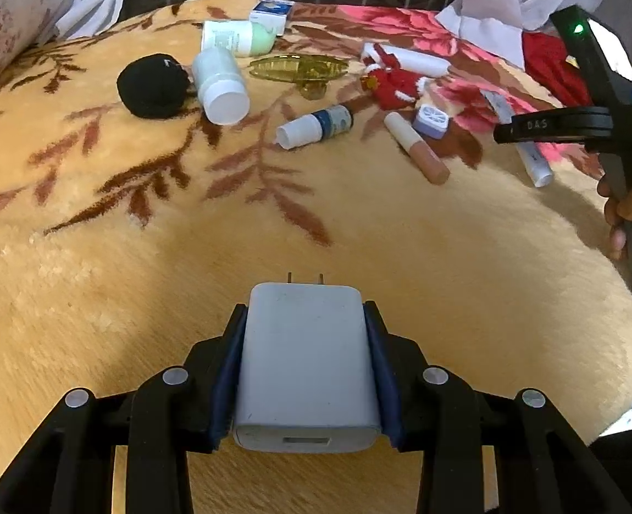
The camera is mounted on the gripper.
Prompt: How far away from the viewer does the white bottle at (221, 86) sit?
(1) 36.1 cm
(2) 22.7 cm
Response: (2) 22.7 cm

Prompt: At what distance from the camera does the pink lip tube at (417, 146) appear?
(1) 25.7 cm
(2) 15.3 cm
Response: (1) 25.7 cm

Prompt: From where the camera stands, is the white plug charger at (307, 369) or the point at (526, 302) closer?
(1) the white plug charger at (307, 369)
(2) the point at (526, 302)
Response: (1) the white plug charger at (307, 369)

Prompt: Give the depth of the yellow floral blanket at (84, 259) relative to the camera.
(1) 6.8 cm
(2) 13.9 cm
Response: (2) 13.9 cm

